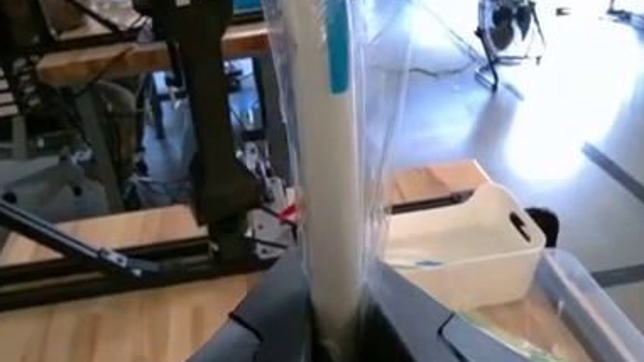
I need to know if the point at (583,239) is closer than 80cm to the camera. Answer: no
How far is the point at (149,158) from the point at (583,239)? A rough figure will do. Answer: 193cm
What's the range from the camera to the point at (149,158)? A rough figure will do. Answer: I'd estimate 267cm.
